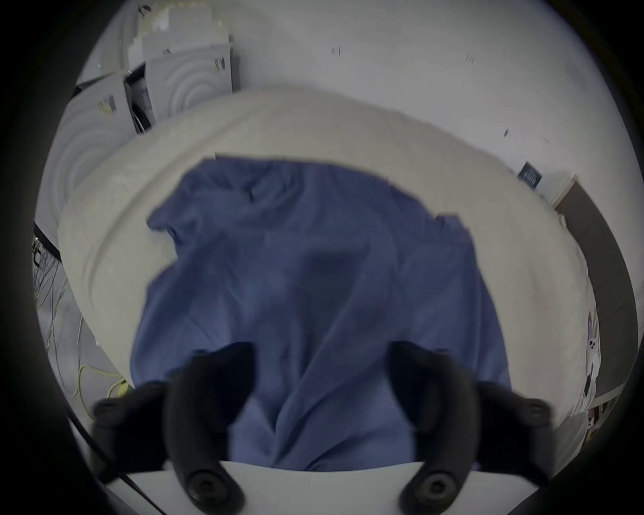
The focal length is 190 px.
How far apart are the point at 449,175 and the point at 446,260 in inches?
9.87

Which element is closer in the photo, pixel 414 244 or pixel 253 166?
pixel 414 244

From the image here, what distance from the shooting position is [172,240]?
6.75 inches

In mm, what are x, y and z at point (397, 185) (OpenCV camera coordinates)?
(118, -114, 270)

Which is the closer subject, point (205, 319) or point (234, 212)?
point (205, 319)

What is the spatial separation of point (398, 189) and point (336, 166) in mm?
96

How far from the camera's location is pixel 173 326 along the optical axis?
12.8 centimetres

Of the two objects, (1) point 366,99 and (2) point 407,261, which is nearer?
(2) point 407,261

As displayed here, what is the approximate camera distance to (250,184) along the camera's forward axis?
22.1 centimetres

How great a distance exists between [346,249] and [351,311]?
0.07 metres

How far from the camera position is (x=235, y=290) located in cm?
15.5

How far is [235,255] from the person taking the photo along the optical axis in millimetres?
163

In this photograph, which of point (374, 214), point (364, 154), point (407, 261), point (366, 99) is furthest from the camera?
point (366, 99)

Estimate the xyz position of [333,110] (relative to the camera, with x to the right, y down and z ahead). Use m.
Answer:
(0.033, -0.453, 0.468)

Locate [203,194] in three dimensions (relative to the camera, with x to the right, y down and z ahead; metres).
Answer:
(-0.142, -0.076, 0.191)

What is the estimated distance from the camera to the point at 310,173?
0.25 metres

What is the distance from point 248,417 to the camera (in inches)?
4.08

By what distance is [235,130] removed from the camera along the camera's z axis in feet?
1.07

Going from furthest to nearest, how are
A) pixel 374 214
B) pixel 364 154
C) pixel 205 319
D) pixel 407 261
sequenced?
pixel 364 154 > pixel 374 214 > pixel 407 261 > pixel 205 319

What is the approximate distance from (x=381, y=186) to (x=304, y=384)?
0.25 meters

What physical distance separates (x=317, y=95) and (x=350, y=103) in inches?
5.86

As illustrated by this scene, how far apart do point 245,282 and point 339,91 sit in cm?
111.0

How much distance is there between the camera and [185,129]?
0.34m
